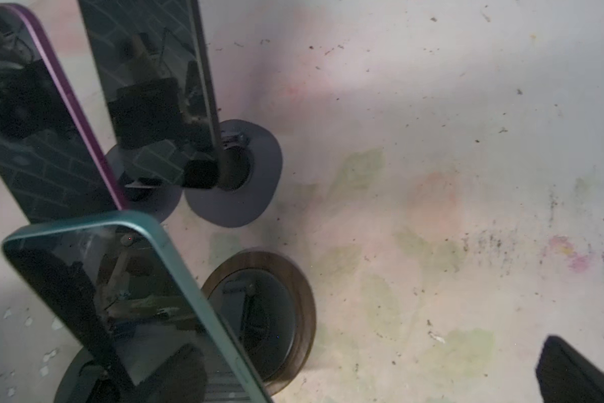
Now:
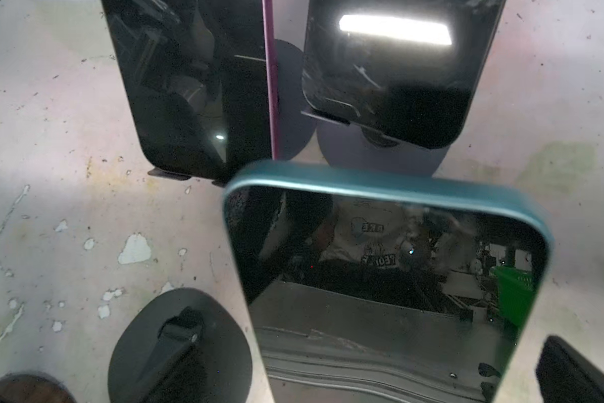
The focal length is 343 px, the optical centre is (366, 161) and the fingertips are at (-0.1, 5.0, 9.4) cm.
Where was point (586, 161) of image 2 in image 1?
[377, 162]
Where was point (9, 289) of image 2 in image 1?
out of view
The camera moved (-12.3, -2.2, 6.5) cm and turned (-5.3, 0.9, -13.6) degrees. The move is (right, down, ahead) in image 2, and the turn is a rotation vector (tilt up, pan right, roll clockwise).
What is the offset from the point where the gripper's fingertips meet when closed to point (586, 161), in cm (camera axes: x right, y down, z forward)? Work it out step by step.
Match in image 1: (377, 162)
Lens distortion: small
With the camera's turn undone = (377, 162) rotated by (5.3, -0.9, 13.6) degrees = (375, 132)
Disparity in x = 375 − 586 = -211 px
Pixels from centre = 375 − 366 = 9 px
Depth = (focal length × move right − pixels from centre × move ahead) ÷ disparity = (343 × (-12.3) − 9 × 6.5) ÷ (-211) = (-4218.9 − 58.5) ÷ (-211) = -4277.4 ÷ (-211) = 20.3 cm
Right of the camera = (x − centre x) × depth ÷ focal length = (586 − 366) × 20.3 ÷ 343 = 13.0 cm
Down from the camera = (y − centre y) × depth ÷ focal length = (161 − 161) × 20.3 ÷ 343 = 0.0 cm
From the fingertips = (right, down, depth) − fingertips = (13.0, 0.0, 20.3) − (-0.1, 5.0, 9.4) = (13.1, -5.0, 10.9) cm
If I closed now, would that point be between the fingertips? no
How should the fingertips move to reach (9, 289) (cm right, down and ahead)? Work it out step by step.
Match in image 1: out of view, so can't triangulate
Depth by eye ≈ 21.7 cm
Right of the camera ≈ -22.8 cm
Down from the camera ≈ 7.6 cm
From the fingertips = (right, down, depth) − fingertips = (-22.8, 7.6, 21.7) − (-0.1, 5.0, 9.4) = (-22.7, 2.6, 12.3) cm
If I closed now, would that point be between the fingertips? no
